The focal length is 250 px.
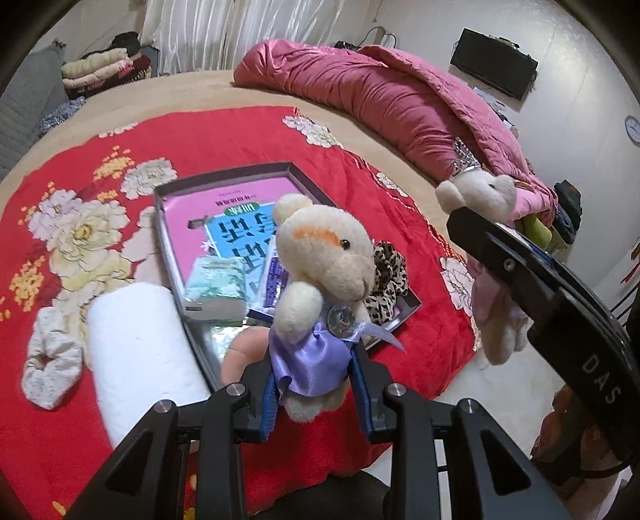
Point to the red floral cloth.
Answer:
(100, 168)

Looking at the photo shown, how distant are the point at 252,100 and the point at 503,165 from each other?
80.8 cm

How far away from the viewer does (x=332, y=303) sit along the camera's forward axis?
0.341ft

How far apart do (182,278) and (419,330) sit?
0.916ft

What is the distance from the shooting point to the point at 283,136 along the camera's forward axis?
50.2 centimetres

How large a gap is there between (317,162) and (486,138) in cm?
40.9

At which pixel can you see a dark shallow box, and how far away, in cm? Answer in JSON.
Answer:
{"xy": [224, 178], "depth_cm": 32.7}

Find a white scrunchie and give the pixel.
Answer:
(50, 360)

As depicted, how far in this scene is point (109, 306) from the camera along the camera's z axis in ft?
0.430

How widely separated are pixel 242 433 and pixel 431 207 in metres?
0.534

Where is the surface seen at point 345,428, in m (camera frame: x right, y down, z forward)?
(0.026, 0.135, 0.192)

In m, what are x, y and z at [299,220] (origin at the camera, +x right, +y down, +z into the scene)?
(-0.007, -0.025, 0.100)

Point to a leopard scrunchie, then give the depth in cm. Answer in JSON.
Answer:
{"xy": [386, 275], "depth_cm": 23.1}

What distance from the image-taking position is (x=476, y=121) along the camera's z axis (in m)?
0.413

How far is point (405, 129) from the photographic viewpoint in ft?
1.885

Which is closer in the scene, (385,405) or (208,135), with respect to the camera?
(385,405)

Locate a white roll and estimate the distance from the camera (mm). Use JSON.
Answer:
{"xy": [135, 352], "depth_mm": 121}

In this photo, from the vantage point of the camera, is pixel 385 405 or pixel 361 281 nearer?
pixel 385 405

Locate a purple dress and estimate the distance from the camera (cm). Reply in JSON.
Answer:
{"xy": [312, 363], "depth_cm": 9.1}

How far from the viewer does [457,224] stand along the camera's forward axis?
0.101 m

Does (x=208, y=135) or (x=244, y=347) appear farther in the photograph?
(x=208, y=135)

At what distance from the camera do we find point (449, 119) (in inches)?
18.99

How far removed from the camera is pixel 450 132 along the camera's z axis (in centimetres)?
48.7
